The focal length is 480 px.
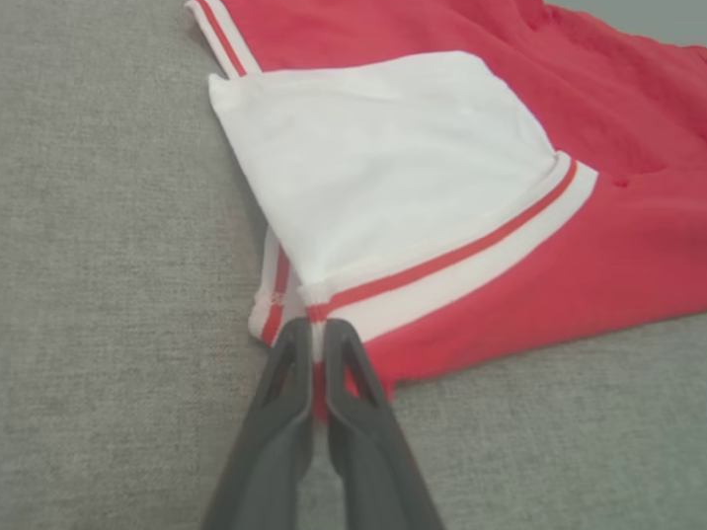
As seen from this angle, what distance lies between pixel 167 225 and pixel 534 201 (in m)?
0.12

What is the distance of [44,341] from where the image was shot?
111mm

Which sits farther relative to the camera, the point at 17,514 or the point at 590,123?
the point at 590,123

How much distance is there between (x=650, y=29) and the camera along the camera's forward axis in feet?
2.51

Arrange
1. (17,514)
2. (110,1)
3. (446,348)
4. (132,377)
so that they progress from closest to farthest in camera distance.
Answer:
(17,514)
(132,377)
(446,348)
(110,1)

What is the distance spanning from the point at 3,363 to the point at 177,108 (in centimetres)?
10.5

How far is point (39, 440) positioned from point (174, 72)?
14.1 cm

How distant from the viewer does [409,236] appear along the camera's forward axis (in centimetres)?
14.7

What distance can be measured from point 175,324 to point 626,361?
5.94 inches

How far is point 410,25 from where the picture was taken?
0.24 m

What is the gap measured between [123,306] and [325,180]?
71 mm

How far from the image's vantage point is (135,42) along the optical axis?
19.0cm

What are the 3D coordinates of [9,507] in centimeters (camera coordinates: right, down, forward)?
(-7.1, 5.0, 9.1)

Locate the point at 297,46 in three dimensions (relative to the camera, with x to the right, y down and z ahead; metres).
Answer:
(-0.023, -0.091, 0.207)

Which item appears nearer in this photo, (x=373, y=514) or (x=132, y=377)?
(x=373, y=514)

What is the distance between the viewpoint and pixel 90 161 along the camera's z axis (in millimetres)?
146

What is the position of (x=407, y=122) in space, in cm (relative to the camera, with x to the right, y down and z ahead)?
(1.9, -5.1, 18.0)

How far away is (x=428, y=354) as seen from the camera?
0.442 feet

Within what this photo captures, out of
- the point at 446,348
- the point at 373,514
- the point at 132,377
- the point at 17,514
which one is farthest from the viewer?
the point at 446,348

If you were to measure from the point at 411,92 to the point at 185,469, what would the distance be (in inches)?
6.16

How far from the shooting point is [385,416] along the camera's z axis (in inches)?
3.01

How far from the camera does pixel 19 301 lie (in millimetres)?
115

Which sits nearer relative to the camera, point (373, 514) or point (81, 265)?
point (373, 514)
